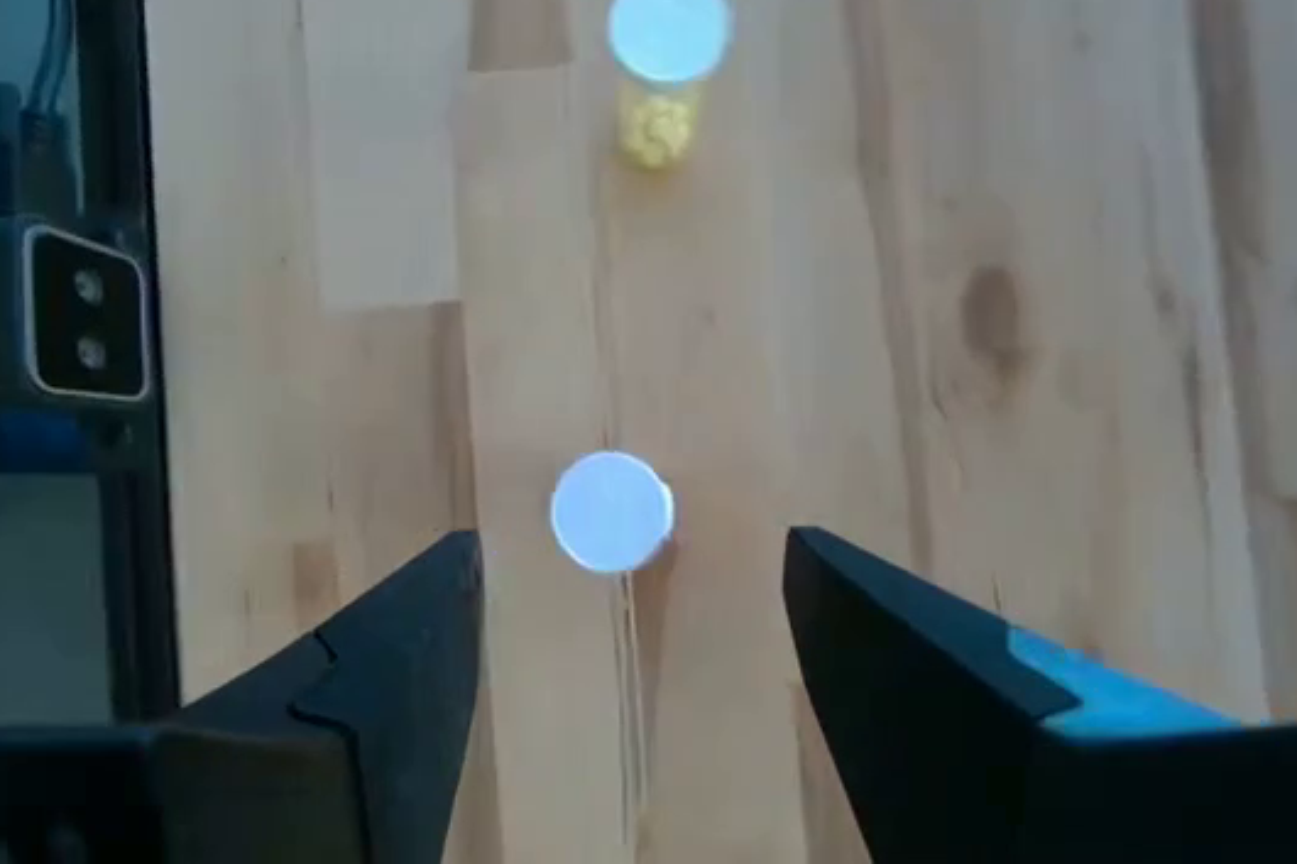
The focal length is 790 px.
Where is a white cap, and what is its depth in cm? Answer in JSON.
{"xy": [613, 505], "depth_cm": 17.5}
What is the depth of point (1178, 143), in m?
0.232
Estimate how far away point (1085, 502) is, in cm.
22.9
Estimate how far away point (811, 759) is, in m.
0.231
